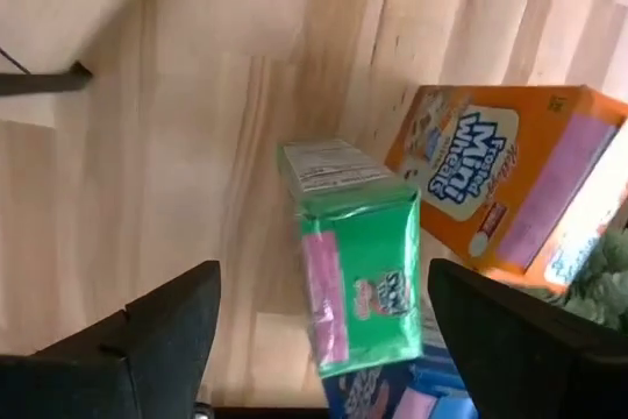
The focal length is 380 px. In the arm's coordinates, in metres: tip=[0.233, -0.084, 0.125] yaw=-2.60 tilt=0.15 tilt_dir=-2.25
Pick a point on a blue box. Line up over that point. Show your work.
Blue box: pixel (402, 400)
Spot straight below the gripper: (321, 256)
Offset right in the image ≈ 0.038 m
Offset up in the image ≈ -0.072 m
Image right, in the arm's axes = (cos(yaw), sin(yaw)) = (cos(-2.60), sin(-2.60)) = (-0.857, -0.516)
Image up, in the arm's axes = (-sin(yaw), cos(yaw)) = (0.516, -0.857)
Move = offset right × image right + offset up × image up = 0.038 × (-0.857, -0.516) + (-0.072) × (0.516, -0.857) = (-0.070, 0.042) m
Target = tip + move = (0.233, -0.084) + (-0.070, 0.042) = (0.163, -0.042) m
Distance to move = √((-0.070)² + 0.042²) = 0.082 m
Lined up before moving (within 0.02 m)? 0.082 ≥ 0.02, so no
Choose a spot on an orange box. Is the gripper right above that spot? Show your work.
Orange box: pixel (529, 175)
Spot straight below the gripper: (321, 256)
Offset right in the image ≈ 0.079 m
Offset up in the image ≈ 0.021 m
Image right, in the arm's axes = (cos(yaw), sin(yaw)) = (cos(-2.60), sin(-2.60)) = (-0.857, -0.516)
Image up, in the arm's axes = (-sin(yaw), cos(yaw)) = (0.516, -0.857)
Move = offset right × image right + offset up × image up = 0.079 × (-0.857, -0.516) + 0.021 × (0.516, -0.857) = (-0.057, -0.059) m
Target = tip + move = (0.233, -0.084) + (-0.057, -0.059) = (0.176, -0.143) m
Distance to move = √((-0.057)² + (-0.059)²) = 0.082 m
Lined up (within 0.02 m)? 0.082 ≥ 0.02, so no
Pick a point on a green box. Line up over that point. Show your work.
Green box: pixel (362, 268)
Spot straight below the gripper: (321, 256)
Offset right in the image ≈ 0.014 m
Offset up in the image ≈ -0.005 m
Image right, in the arm's axes = (cos(yaw), sin(yaw)) = (cos(-2.60), sin(-2.60)) = (-0.857, -0.516)
Image up, in the arm's axes = (-sin(yaw), cos(yaw)) = (0.516, -0.857)
Move = offset right × image right + offset up × image up = 0.014 × (-0.857, -0.516) + (-0.005) × (0.516, -0.857) = (-0.015, -0.003) m
Target = tip + move = (0.233, -0.084) + (-0.015, -0.003) = (0.218, -0.087) m
Distance to move = √((-0.015)² + (-0.003)²) = 0.015 m
Lined up before moving (within 0.02 m)? 0.015 < 0.02, so yes
